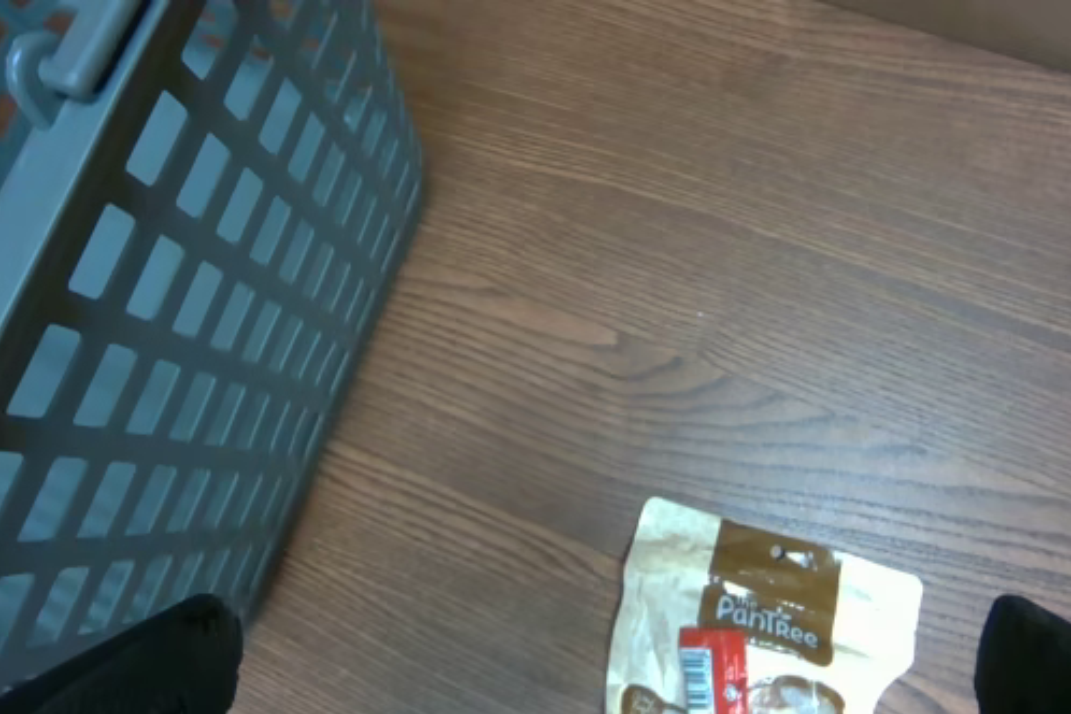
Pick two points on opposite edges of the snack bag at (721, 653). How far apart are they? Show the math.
Physical span ≈ 14.4 cm
Endpoints: (613, 634), (886, 684)
Apparent span = sqrt((886 - 613)^2 + (684 - 634)^2) = 278 px
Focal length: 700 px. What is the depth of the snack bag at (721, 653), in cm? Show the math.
Distance = focal length * physical span / apparent span = 700 * 14.4 / 278 = 36.3 cm
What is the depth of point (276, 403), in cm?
32.4
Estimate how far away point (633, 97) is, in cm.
44.7
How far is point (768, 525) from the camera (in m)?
0.39
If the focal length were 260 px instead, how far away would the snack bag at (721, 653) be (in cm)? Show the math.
Distance = focal length * physical span / apparent span = 260 * 14.4 / 278 = 13.5 cm
